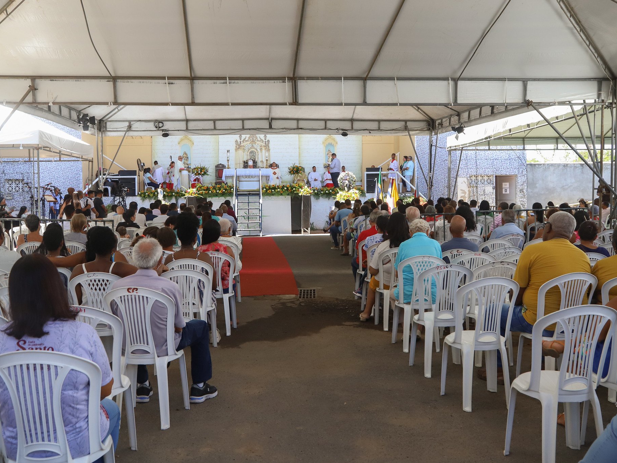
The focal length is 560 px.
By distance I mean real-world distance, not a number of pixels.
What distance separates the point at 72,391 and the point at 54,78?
8370mm

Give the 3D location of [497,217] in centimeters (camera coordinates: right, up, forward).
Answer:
(343, 25, 1006)

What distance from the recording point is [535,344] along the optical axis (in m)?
2.84

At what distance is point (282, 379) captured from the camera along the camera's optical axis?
4483 millimetres

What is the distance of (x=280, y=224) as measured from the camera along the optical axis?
726 inches

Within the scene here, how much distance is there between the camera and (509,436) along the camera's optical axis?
3091 mm

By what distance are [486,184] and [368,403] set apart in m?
18.5

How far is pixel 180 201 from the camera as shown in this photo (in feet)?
62.2

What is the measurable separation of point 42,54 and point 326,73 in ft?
14.9

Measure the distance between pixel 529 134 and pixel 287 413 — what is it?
15.2 metres

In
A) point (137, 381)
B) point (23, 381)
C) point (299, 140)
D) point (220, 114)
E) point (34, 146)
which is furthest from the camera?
point (299, 140)

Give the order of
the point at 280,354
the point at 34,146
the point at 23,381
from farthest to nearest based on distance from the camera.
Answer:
the point at 34,146
the point at 280,354
the point at 23,381

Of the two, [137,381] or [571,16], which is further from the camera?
[571,16]

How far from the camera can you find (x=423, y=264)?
505cm

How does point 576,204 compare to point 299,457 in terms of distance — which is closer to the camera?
point 299,457

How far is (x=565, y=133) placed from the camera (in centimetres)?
1563

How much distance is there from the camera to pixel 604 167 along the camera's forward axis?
2478 centimetres

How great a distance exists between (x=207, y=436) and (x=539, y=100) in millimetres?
8883

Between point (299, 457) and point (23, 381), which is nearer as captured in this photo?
point (23, 381)

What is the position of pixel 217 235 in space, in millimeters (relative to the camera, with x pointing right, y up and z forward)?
(-980, -40, 6023)

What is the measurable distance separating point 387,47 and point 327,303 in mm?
4488

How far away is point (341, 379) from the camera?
4.44 m

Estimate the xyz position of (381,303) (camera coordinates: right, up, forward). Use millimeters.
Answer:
(990, -968, 7528)
